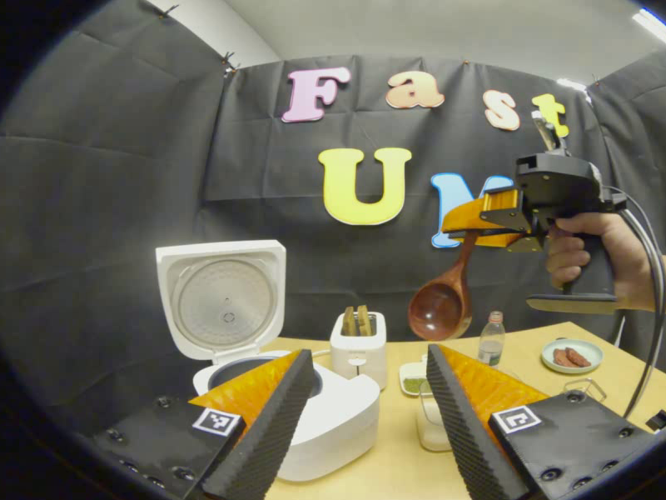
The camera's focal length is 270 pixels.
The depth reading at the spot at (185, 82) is 30 inches.
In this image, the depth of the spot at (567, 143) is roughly 31 inches.
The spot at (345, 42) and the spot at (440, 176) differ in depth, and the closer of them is the spot at (440, 176).
